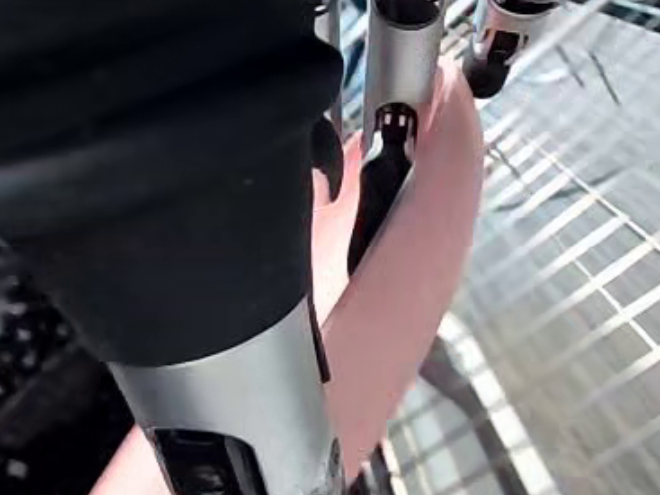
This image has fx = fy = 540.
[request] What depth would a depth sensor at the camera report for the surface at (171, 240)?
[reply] about 58 mm
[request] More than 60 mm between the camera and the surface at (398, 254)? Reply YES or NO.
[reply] YES
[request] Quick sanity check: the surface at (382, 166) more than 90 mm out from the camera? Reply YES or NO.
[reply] YES
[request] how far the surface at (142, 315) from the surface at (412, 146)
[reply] about 83 mm
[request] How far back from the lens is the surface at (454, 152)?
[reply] about 125 mm
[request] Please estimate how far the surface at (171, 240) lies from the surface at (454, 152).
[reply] about 84 mm
